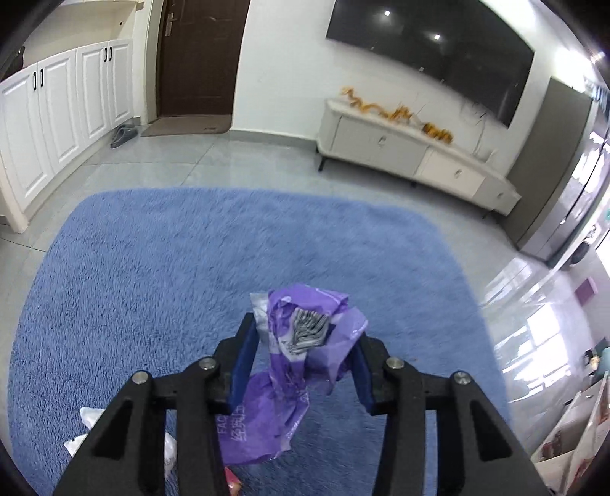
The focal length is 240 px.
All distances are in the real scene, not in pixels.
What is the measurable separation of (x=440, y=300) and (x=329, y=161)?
1420mm

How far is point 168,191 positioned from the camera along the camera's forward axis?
26.8cm

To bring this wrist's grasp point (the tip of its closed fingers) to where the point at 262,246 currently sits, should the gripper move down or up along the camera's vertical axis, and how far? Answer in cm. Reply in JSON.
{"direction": "up", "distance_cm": 4.6}

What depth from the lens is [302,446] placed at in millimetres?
127

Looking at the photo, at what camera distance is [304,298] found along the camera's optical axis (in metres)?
0.102

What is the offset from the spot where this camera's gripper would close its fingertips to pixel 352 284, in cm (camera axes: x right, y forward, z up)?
(5.1, 10.0, 0.8)

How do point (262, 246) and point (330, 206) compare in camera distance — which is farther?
point (330, 206)

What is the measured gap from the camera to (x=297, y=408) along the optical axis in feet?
0.304

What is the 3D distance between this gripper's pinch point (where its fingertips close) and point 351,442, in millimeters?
111

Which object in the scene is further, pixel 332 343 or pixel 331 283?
pixel 331 283

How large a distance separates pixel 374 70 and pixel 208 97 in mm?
1477

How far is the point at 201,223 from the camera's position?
243mm

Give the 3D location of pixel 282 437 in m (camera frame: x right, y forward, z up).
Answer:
(-0.009, 0.081, -0.080)

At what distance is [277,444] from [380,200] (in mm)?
1349

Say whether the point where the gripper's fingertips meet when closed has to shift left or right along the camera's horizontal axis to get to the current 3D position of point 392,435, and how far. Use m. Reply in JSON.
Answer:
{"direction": "right", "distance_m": 0.025}

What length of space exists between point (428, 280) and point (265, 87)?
1485 mm

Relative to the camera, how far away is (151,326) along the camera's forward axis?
0.528ft

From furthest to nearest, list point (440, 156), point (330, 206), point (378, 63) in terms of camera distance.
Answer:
point (440, 156), point (378, 63), point (330, 206)

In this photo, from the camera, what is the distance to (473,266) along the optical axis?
109.5cm

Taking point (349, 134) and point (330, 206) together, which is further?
point (349, 134)

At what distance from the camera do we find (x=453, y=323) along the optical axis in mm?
220

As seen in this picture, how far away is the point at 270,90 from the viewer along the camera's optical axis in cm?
120.3

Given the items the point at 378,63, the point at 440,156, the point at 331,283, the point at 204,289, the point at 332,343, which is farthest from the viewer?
the point at 440,156

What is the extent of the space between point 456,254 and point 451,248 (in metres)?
0.047

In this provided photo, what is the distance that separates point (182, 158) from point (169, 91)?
1149 millimetres

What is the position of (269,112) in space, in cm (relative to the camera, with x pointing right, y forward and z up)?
(-21.1, 132.1, 94.9)

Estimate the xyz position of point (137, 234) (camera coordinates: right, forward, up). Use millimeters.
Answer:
(-185, 216, 25)
